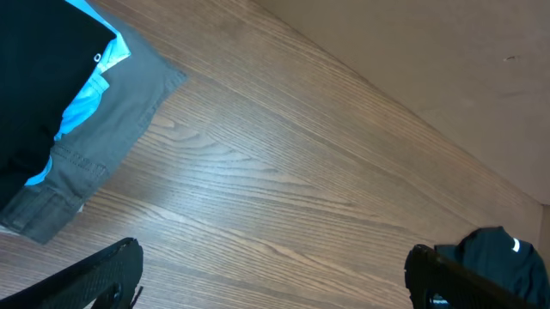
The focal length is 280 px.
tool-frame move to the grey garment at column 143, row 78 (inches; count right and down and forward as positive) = (-6, +0, +11)
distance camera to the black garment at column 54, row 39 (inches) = 11
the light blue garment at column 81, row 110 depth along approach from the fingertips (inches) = 9
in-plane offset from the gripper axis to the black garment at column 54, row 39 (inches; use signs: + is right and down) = (-8, -2)
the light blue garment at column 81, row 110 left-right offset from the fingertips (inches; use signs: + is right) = -9
